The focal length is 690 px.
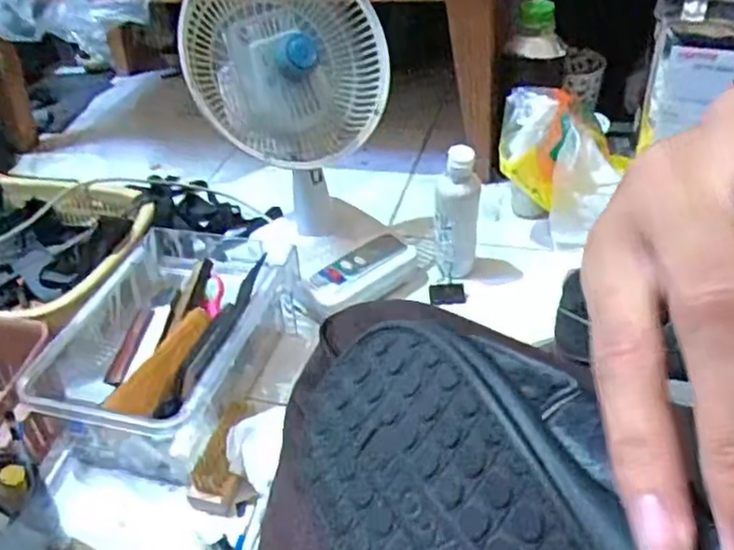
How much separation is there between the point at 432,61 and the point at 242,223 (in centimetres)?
33.6

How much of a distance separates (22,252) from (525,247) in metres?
0.58

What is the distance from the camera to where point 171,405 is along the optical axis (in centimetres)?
67.5

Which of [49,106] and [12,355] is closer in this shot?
[12,355]

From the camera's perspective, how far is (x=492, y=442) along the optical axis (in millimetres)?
164

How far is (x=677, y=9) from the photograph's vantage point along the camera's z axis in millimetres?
792

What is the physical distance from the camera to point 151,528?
590 millimetres

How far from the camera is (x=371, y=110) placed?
75.2 cm

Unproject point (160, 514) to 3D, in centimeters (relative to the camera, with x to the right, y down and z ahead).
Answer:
(-17.9, 20.7, 60.1)

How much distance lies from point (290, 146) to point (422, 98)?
35.0 cm

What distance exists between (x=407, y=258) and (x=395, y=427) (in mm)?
597

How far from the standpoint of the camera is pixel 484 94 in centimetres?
100.9

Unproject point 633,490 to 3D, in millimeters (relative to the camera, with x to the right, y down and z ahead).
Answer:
(53, 43, 137)

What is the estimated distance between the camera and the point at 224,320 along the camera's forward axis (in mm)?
626

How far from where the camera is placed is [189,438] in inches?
23.58

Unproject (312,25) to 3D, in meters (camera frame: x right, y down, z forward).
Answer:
(-0.057, -0.264, 0.733)

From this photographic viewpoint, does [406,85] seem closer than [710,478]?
No

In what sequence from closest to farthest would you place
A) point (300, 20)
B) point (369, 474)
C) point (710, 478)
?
point (710, 478)
point (369, 474)
point (300, 20)

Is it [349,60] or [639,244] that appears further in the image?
[349,60]

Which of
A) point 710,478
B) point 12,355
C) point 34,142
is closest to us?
point 710,478

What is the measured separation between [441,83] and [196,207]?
1.260ft

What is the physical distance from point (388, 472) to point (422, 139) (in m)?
0.93

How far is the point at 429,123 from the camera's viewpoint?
41.12 inches
